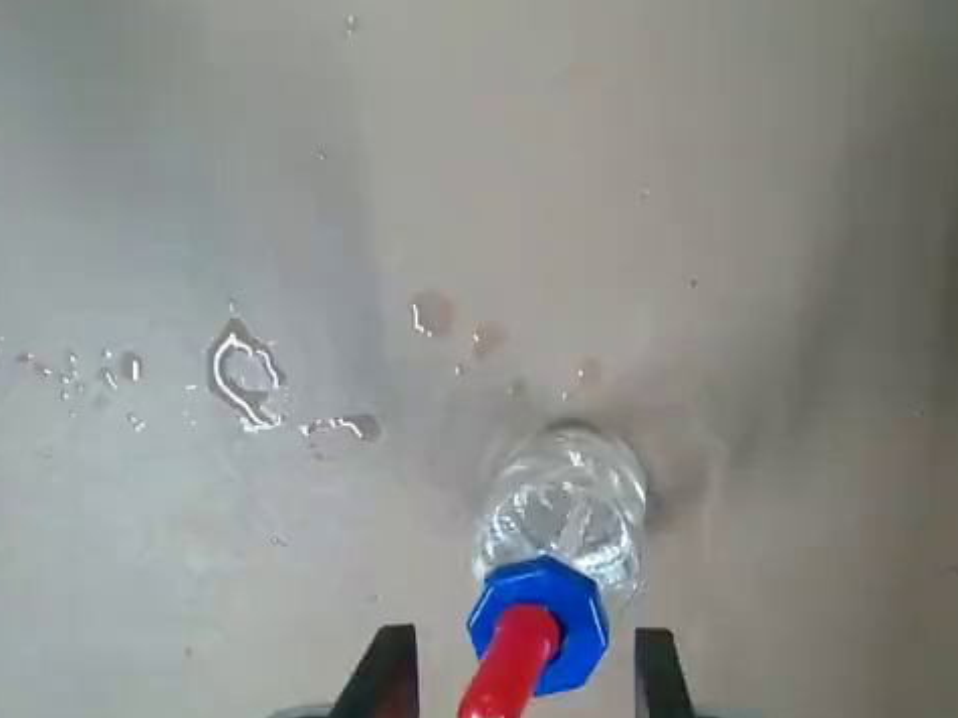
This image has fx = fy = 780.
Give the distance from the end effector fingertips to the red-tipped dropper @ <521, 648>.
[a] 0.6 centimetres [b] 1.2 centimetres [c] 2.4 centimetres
[c]
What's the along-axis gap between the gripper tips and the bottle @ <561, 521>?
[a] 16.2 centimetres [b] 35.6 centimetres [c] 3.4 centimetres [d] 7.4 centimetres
[d]
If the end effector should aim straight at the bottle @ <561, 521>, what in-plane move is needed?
right 0.5 centimetres / up 0.7 centimetres
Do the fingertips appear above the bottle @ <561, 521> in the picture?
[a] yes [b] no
[b]
